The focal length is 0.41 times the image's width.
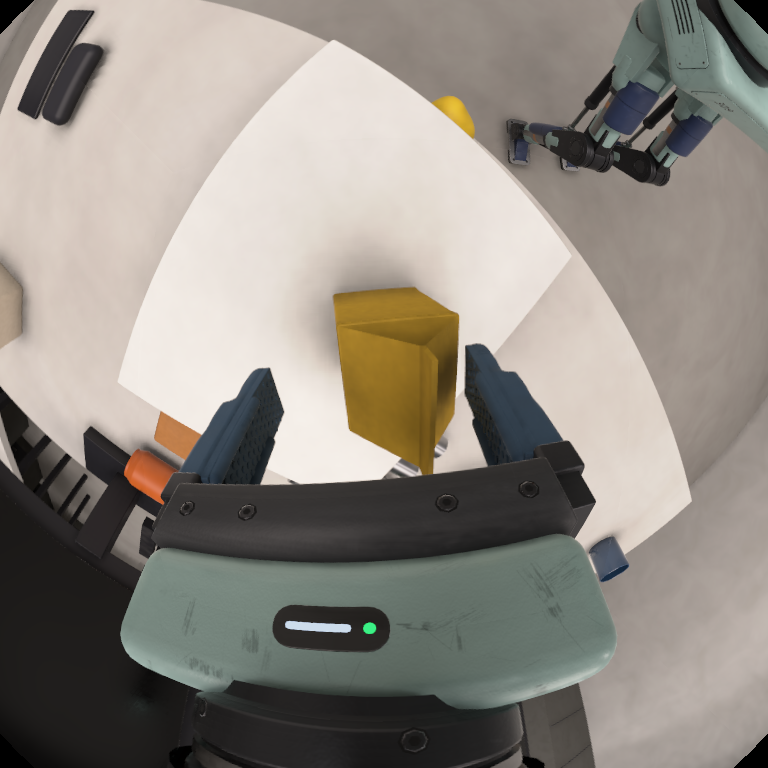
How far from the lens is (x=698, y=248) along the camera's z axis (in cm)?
83.6

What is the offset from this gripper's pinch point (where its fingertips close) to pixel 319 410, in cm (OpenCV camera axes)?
(-4.4, 2.3, 9.4)

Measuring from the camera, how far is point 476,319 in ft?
0.773

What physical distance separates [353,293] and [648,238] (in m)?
1.389

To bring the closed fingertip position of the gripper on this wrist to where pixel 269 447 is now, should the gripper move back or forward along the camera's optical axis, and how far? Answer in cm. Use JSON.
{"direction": "back", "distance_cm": 2.2}

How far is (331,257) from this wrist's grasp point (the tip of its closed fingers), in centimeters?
9.8

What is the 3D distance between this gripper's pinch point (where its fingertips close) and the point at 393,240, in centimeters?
10.7

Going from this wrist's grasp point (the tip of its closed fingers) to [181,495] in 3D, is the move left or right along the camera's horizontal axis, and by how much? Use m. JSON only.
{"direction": "left", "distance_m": 0.045}

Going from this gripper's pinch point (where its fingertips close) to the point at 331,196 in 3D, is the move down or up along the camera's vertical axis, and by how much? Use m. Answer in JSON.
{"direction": "up", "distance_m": 0.121}

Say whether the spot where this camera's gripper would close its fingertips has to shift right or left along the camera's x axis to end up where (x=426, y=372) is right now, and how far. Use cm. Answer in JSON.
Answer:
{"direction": "right", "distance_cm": 2.2}

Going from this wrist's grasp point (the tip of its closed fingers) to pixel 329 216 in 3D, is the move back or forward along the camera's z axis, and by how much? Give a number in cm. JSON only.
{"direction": "forward", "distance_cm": 3.1}

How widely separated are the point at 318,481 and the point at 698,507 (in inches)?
133.93

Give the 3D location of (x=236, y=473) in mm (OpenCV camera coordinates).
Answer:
(-54, 33, 103)

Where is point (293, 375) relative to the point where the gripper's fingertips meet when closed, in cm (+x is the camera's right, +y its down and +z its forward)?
(-6.1, -0.5, 7.7)

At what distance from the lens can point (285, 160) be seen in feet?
0.527

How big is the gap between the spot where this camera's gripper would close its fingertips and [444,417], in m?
0.042

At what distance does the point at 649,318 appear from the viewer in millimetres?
1040

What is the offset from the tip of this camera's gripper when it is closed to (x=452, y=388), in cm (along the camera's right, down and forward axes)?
(4.3, 0.4, 0.4)

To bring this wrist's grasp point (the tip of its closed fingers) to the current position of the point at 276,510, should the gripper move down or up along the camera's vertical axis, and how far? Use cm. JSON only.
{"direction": "down", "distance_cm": 2.9}

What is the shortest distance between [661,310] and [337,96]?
5.190ft
